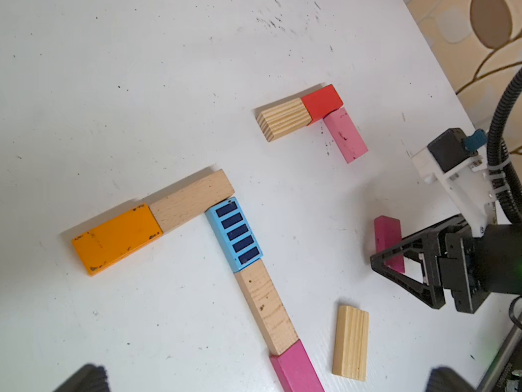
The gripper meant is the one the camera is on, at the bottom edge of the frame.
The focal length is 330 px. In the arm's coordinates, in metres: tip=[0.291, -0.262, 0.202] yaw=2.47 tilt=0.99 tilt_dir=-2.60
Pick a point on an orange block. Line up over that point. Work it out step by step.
Orange block: at (116, 239)
Spot straight below the gripper: (153, 366)
Error right in the picture ≈ -0.041 m
Error up in the picture ≈ 0.081 m
Picture right, in the arm's axes = (cos(yaw), sin(yaw)) = (cos(2.47), sin(2.47)) = (-0.783, 0.622)
Picture up, in the arm's axes = (-sin(yaw), cos(yaw)) = (-0.622, -0.783)
Move = error right × picture right + error up × picture up = -0.041 × (-0.783, 0.622) + 0.081 × (-0.622, -0.783) = (-0.018, -0.089) m
New position = tip + move = (0.291, -0.262) + (-0.018, -0.089) = (0.273, -0.351) m
Length of the move = √((-0.018)² + (-0.089)²) = 0.091 m
Lined up to begin with (within 0.02 m)? 0.091 ≥ 0.02, so no
